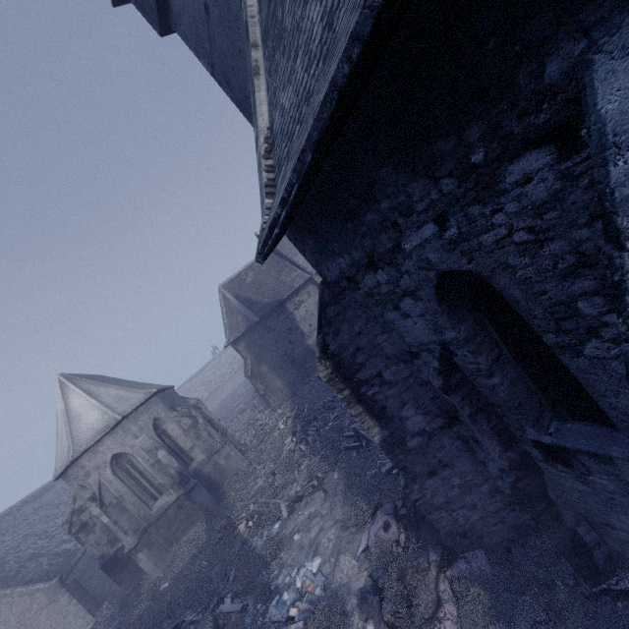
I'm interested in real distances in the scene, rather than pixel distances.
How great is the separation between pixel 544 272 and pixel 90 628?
27205 millimetres

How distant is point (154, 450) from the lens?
16781 millimetres

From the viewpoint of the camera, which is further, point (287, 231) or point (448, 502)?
point (448, 502)

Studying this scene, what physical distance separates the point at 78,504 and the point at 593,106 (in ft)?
80.1

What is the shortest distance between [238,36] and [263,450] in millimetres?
19825

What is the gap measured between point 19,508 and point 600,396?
42.4 meters

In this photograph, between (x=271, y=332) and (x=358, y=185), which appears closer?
(x=358, y=185)

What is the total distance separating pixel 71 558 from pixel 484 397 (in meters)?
28.2

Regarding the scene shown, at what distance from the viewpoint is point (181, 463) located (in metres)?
18.4

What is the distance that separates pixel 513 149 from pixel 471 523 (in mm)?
6413

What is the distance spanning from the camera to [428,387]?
5.31 m

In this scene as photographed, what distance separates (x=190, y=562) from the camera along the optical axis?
14547 millimetres

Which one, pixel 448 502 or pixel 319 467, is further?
pixel 319 467

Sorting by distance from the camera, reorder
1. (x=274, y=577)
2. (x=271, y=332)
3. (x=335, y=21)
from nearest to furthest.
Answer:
(x=335, y=21)
(x=274, y=577)
(x=271, y=332)

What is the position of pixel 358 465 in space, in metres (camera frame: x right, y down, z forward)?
(1.53, 5.29, 11.03)

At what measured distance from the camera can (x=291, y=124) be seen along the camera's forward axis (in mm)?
4027

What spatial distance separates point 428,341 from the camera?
4410 millimetres

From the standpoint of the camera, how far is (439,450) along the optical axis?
5582mm

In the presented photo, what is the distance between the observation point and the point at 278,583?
9594 mm

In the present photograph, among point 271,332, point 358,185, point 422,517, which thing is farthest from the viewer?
point 271,332

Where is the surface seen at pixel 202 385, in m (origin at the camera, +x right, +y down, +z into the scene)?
(-26.14, 16.69, 73.69)

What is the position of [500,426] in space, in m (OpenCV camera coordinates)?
(2.58, 1.55, 4.36)

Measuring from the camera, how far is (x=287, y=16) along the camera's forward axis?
153 inches
